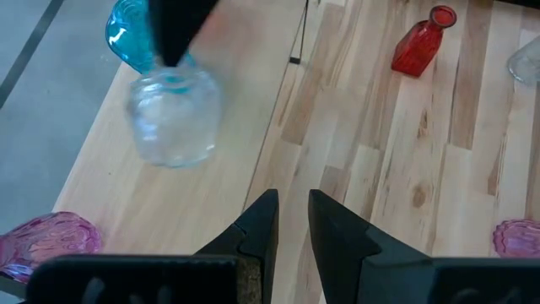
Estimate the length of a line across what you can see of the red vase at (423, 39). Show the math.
Real size ≈ 5.1 cm
Edge pixels: (410, 31), (438, 49)
Size in pixels = √((438 − 410)² + (49 − 31)²) = 33 px
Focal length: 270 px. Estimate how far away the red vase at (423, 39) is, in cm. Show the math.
Depth = focal length × real size / size in pixels = 270 × 5.1 / 33 = 41.7 cm
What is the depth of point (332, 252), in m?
0.078
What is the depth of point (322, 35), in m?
0.502
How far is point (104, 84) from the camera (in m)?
1.426
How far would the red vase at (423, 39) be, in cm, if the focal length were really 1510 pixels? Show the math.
Depth = focal length × real size / size in pixels = 1510 × 5.1 / 33 = 233.4 cm
